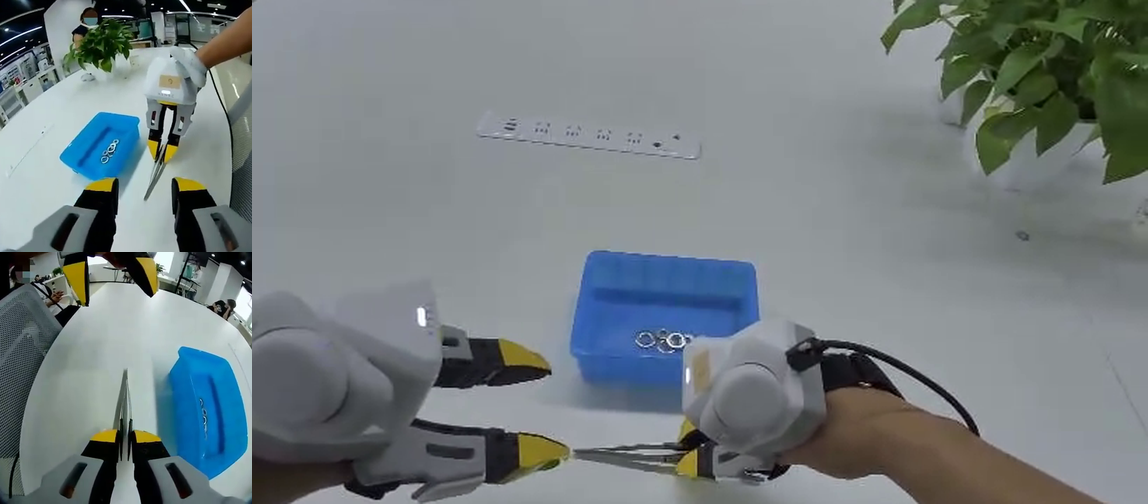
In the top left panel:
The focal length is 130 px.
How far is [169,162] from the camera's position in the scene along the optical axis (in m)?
0.25

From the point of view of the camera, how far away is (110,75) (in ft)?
2.47

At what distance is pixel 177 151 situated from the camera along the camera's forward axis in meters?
0.26

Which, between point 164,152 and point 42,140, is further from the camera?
point 42,140

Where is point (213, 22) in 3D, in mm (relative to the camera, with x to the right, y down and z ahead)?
(3467, -4347, 3107)

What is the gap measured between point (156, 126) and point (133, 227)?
0.18 m

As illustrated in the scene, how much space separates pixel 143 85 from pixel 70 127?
0.34 meters

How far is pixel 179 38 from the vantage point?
4387mm

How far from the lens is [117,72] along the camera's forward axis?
771 millimetres

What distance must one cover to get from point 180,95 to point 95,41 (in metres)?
0.55

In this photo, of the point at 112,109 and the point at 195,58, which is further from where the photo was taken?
the point at 112,109

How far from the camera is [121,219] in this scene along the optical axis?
179mm

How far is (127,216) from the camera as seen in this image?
0.18 m

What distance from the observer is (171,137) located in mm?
221

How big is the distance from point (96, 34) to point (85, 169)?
62.1 cm

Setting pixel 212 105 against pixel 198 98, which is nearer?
pixel 212 105

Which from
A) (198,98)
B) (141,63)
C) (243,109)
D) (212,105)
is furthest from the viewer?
(141,63)

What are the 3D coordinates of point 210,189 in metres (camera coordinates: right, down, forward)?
(0.147, 0.119, 0.176)

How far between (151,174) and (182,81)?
0.592 feet

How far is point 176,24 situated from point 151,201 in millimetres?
6262

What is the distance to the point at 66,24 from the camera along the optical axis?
2452 mm

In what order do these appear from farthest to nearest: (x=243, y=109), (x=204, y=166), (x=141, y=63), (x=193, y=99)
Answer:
(x=141, y=63) → (x=243, y=109) → (x=204, y=166) → (x=193, y=99)

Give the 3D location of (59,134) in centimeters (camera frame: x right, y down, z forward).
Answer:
(-22.4, 3.0, 39.7)
